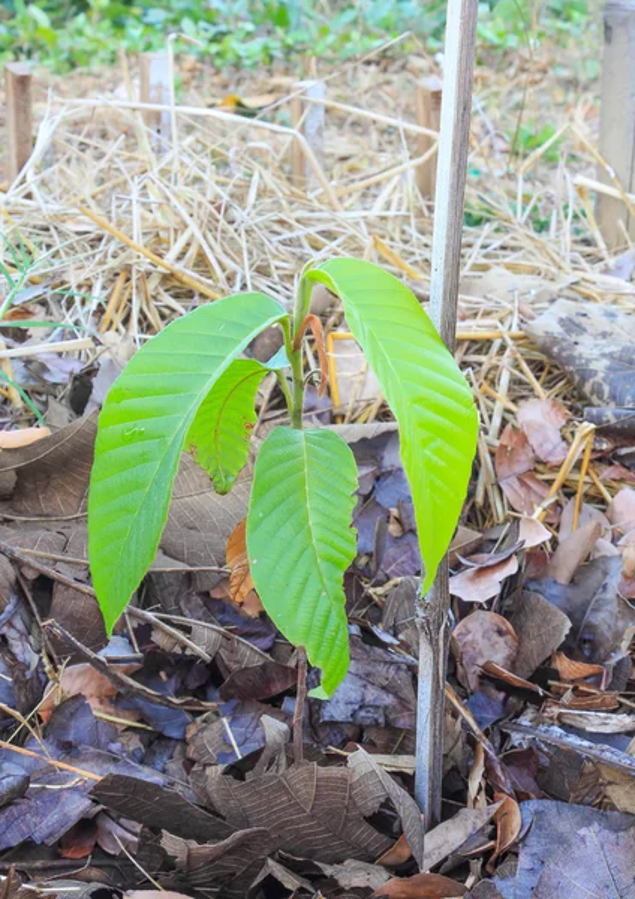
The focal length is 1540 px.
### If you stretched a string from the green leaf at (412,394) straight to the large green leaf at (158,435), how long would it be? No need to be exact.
Around 19 centimeters, point to point.

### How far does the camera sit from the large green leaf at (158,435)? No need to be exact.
Roughly 112 centimeters from the viewpoint.

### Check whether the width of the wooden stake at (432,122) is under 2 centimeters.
No.

